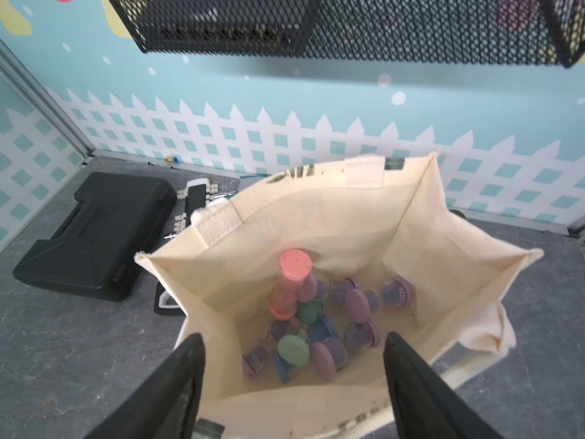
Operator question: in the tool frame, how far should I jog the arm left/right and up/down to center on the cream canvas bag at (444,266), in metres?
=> Right by 0.149 metres and down by 0.068 metres.
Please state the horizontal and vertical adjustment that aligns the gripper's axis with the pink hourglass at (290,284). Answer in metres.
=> Left by 0.009 metres and down by 0.136 metres.
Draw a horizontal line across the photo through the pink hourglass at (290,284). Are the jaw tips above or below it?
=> Below.
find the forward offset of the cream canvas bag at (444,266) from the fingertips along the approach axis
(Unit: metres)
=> 0.140 metres.
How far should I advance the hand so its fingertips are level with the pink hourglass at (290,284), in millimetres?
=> 190 millimetres.
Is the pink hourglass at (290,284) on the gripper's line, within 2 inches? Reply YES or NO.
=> NO.
